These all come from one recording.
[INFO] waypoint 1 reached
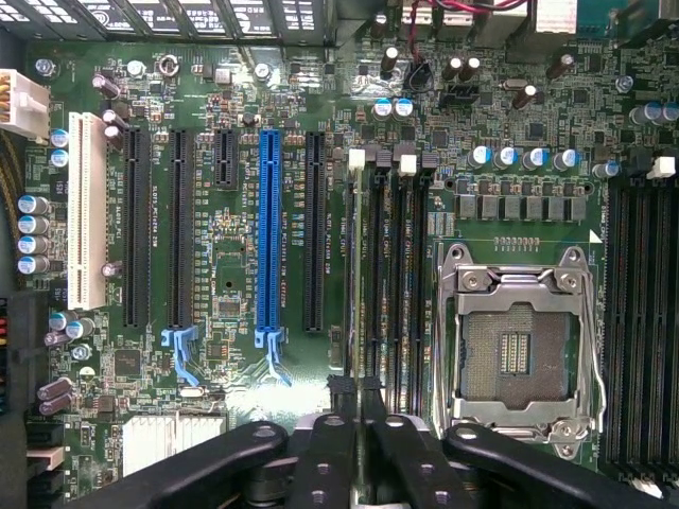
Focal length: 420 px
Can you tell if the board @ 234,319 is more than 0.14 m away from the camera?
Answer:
yes
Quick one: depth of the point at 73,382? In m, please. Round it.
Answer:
In camera coordinates, the point at 73,382 has a depth of 0.20 m.
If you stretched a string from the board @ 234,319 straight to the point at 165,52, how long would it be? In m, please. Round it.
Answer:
The direct distance between the board @ 234,319 and the point at 165,52 works out to 0.13 m.
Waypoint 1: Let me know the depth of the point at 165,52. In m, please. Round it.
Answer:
The depth at the point at 165,52 is 0.19 m.
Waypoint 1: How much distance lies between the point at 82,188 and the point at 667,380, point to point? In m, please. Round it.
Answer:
The 3D distance between the point at 82,188 and the point at 667,380 comes to 0.29 m.
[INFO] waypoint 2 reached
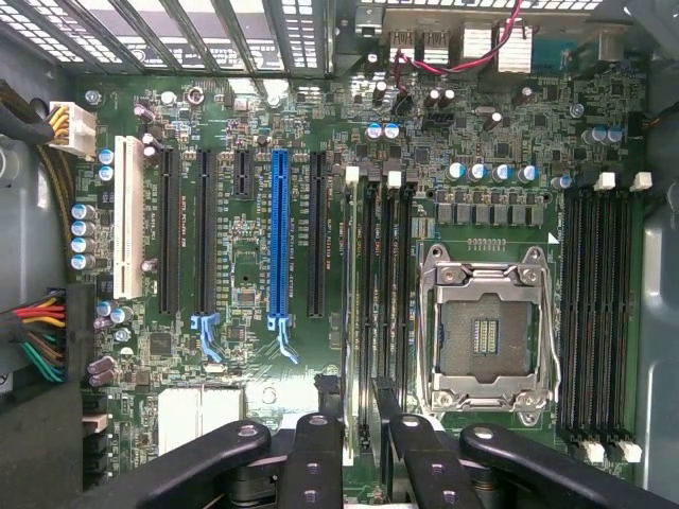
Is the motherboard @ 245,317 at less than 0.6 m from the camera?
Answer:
yes
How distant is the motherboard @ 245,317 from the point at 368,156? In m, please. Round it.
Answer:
The real-world distance between the point at 368,156 and the motherboard @ 245,317 is approximately 0.11 m.
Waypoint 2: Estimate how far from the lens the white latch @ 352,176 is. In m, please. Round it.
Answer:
The distance from the camera to the white latch @ 352,176 is 0.22 m.
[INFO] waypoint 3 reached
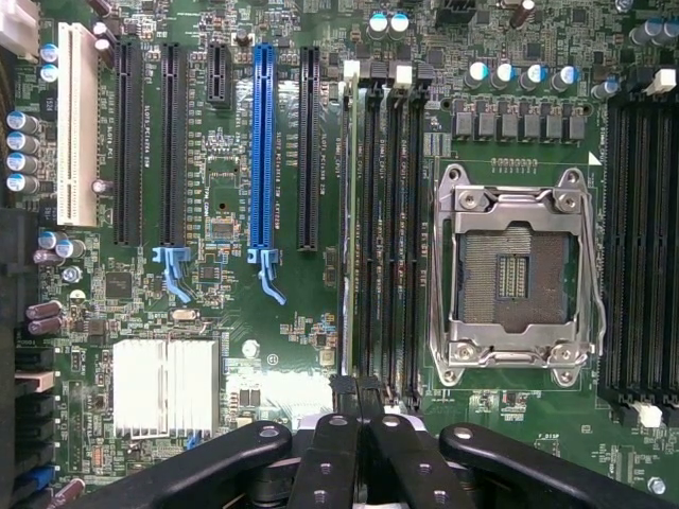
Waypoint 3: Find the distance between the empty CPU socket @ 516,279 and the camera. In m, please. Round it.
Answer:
The distance from the camera to the empty CPU socket @ 516,279 comes out to 0.19 m.
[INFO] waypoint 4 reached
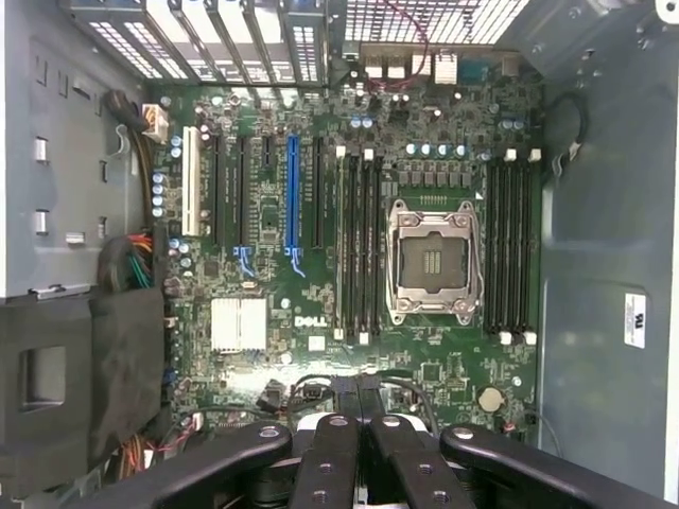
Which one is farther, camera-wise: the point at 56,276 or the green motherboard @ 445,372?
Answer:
Given the point at 56,276 and the green motherboard @ 445,372, the farther one from the lens is the green motherboard @ 445,372.
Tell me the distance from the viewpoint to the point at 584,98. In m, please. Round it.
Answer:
The depth at the point at 584,98 is 0.30 m.
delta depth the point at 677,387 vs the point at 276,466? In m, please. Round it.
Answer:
The extra depth of the point at 677,387 over the point at 276,466 is 0.11 m.
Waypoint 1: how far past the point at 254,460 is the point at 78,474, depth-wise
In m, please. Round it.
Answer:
Relative to the camera, the point at 78,474 is deeper than the point at 254,460 by 0.11 m.
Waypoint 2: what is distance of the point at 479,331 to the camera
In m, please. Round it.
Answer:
The depth at the point at 479,331 is 0.24 m.
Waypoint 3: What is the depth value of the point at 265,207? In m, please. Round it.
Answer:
The distance from the camera to the point at 265,207 comes out to 0.19 m.
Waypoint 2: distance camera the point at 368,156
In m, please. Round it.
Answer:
From the lens, the point at 368,156 is about 0.24 m away.
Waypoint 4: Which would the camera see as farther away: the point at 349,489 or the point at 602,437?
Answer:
Between the point at 349,489 and the point at 602,437, the greater distance from the camera belongs to the point at 602,437.
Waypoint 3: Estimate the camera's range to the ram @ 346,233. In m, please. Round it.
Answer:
Measured from the camera, the ram @ 346,233 is 0.19 m away.
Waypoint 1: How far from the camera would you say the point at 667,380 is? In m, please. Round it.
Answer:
The point at 667,380 lies at roughly 0.20 m from the camera.
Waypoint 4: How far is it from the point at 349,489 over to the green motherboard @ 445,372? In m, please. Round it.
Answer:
Going straight from the point at 349,489 to the green motherboard @ 445,372 covers 0.30 m.
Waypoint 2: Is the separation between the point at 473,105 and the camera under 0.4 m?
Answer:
yes
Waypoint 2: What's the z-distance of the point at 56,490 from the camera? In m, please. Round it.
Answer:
The estimated depth of the point at 56,490 from the camera is 0.19 m.
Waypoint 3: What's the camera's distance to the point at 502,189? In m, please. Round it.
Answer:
The camera is separated from the point at 502,189 by 0.19 m.
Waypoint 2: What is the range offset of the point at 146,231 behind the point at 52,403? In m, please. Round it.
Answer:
The distance from the camera to the point at 146,231 exceeds that to the point at 52,403 by 0.04 m.
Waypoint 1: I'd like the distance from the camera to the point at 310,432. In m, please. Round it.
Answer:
Looking through the camera, the point at 310,432 is about 0.10 m away.
